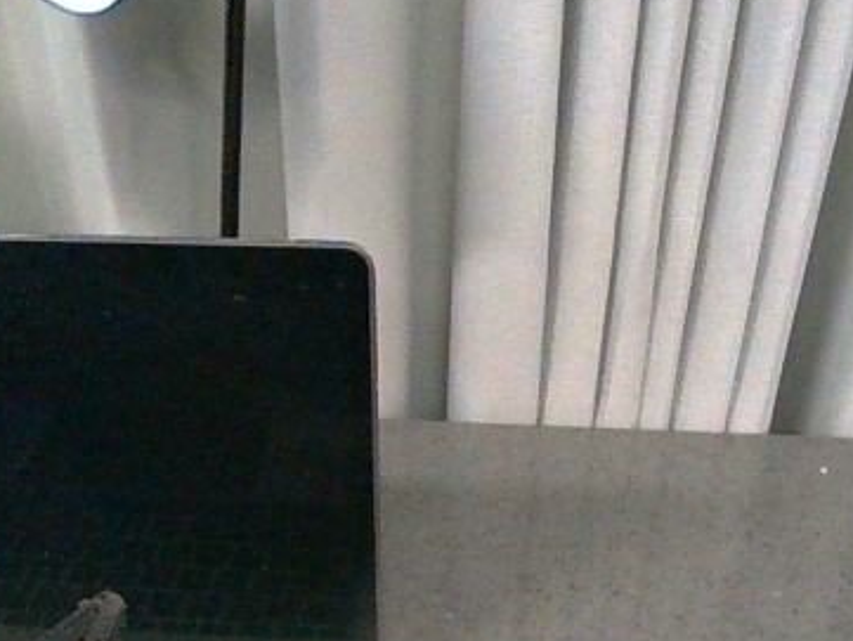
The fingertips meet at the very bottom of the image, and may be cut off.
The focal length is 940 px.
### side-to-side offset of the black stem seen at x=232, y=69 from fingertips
Left: 10.3 centimetres.

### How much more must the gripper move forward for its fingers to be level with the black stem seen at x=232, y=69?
40.3 centimetres.

